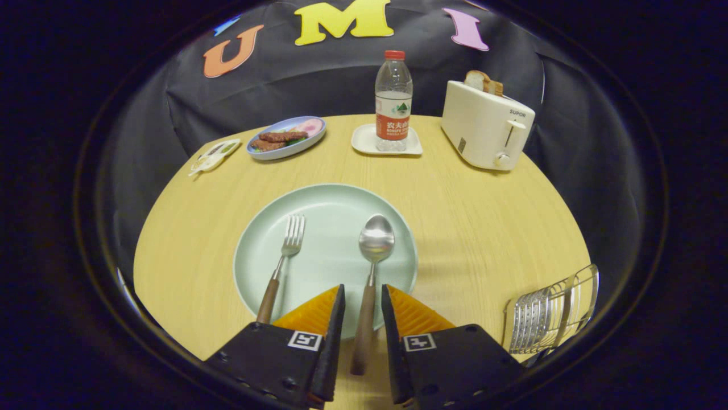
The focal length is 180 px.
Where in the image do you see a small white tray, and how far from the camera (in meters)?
(366, 143), 0.371 meters

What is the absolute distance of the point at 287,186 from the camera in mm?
291

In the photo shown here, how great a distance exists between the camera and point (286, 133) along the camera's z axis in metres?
0.371

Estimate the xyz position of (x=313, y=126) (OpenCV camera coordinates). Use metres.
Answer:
(-0.147, -0.250, 0.422)

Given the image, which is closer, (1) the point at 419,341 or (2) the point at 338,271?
(1) the point at 419,341

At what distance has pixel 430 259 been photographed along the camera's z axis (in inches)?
7.82

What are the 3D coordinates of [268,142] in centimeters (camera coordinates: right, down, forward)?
(-23.6, -17.8, 35.7)

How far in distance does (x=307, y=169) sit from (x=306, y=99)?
0.435 m

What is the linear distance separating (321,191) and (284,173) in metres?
0.130

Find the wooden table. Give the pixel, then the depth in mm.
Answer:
[484, 228], 222 mm

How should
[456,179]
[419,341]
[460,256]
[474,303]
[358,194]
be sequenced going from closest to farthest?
[419,341], [474,303], [460,256], [358,194], [456,179]

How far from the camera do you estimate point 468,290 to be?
0.166m

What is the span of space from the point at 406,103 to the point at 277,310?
376 millimetres

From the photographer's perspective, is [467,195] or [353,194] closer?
[353,194]

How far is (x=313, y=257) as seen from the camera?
199 mm

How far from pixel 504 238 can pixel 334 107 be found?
0.667 meters

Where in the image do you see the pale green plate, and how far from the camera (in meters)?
(325, 199), 0.247 meters

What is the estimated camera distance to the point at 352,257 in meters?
0.198

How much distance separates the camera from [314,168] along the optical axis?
32.3 centimetres

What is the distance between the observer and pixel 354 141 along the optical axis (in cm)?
36.9
